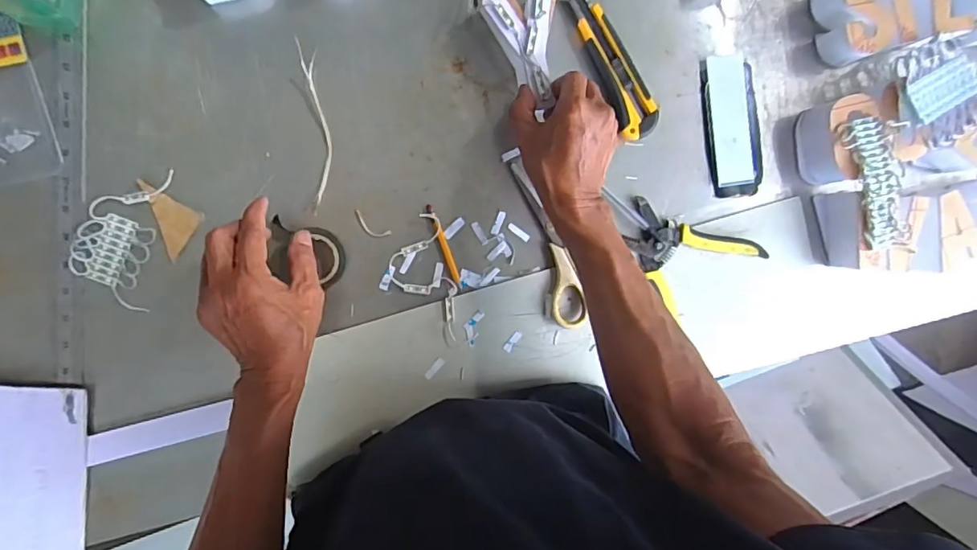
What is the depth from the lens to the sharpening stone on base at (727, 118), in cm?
56.8
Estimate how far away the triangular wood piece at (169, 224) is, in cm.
50.4
